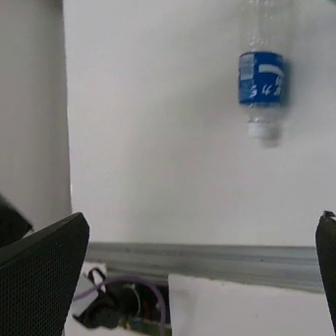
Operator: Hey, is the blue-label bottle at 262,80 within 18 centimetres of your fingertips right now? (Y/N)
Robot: N
